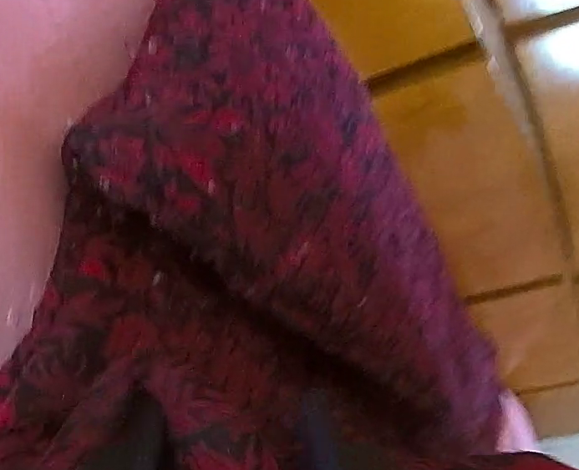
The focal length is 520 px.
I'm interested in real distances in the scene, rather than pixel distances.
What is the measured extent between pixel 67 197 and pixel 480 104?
0.424m

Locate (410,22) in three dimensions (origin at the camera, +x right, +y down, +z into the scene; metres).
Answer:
(0.110, -0.188, 0.424)

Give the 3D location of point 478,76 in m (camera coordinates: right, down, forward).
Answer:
(0.178, -0.149, 0.448)

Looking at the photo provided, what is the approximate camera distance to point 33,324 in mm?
132

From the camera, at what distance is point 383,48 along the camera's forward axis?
0.450 metres

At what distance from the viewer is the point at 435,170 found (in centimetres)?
55.4

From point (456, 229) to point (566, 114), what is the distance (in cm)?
21.5

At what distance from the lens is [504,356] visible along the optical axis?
0.839 m

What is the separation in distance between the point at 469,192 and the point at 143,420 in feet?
1.757

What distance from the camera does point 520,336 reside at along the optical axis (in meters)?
0.774

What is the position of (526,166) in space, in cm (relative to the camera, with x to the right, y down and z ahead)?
(25.7, -7.7, 51.6)

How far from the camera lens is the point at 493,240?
617mm

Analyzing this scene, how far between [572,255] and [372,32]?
0.387m

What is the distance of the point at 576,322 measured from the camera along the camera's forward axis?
0.705 metres

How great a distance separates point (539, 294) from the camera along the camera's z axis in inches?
26.64

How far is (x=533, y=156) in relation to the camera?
50.3cm
